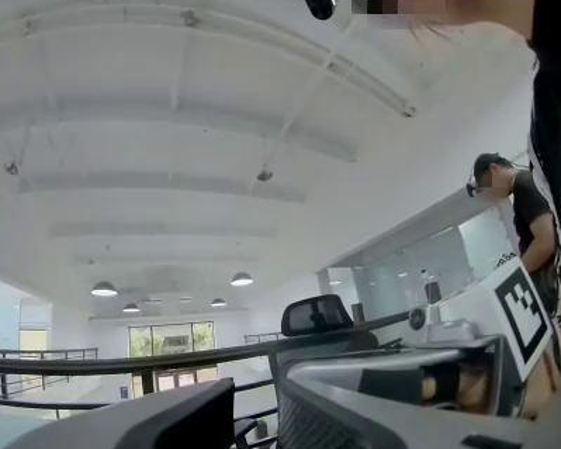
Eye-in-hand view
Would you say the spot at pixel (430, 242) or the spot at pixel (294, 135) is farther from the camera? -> the spot at pixel (430, 242)
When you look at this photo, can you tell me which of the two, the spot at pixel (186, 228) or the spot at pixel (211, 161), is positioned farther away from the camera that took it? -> the spot at pixel (186, 228)
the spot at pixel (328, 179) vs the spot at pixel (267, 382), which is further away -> the spot at pixel (328, 179)
